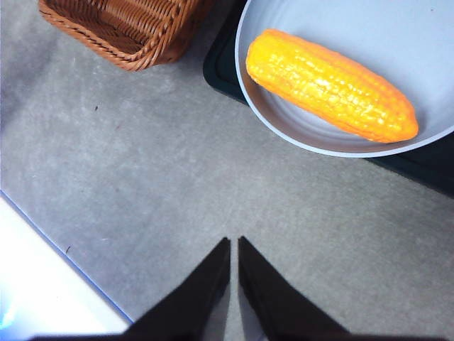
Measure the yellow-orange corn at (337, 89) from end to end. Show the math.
Actual size: about 13.1 cm
Opposite edges: (252, 44), (417, 132)
Size in pixels = sqrt((417 - 252)^2 + (132 - 44)^2) = 187 px
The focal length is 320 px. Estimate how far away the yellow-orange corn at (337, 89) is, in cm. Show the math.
Distance = focal length * actual size / size in pixels = 320 * 13.1 / 187 = 22.4 cm
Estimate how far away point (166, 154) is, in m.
0.319
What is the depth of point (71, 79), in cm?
39.4
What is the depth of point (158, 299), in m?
0.293
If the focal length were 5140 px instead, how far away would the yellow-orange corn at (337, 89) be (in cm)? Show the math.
Distance = focal length * actual size / size in pixels = 5140 * 13.1 / 187 = 360.1 cm
